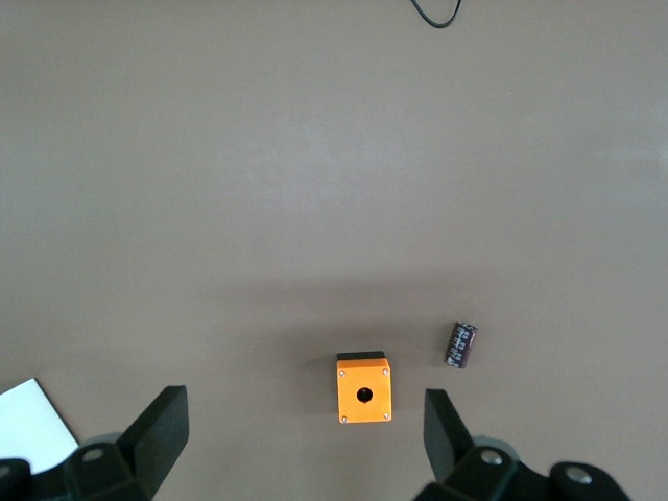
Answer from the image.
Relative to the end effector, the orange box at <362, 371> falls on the right.
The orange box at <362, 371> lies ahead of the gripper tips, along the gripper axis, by 369 mm.
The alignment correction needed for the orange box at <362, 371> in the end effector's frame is 50 mm right and 145 mm down.
